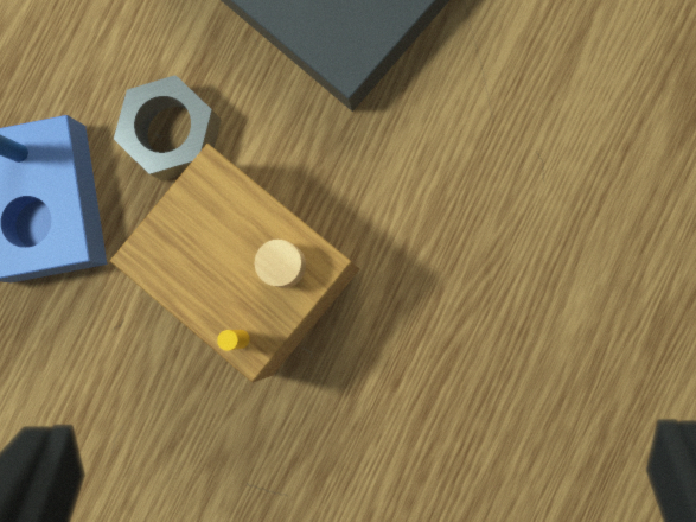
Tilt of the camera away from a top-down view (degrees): 6 deg
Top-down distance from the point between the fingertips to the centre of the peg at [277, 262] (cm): 5.9 cm
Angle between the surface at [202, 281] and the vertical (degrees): 90 deg
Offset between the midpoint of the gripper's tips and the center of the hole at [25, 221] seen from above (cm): 17.1 cm
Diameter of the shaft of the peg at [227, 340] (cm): 0.7 cm
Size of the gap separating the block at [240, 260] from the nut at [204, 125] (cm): 0.8 cm
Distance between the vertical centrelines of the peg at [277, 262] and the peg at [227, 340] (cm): 3.3 cm
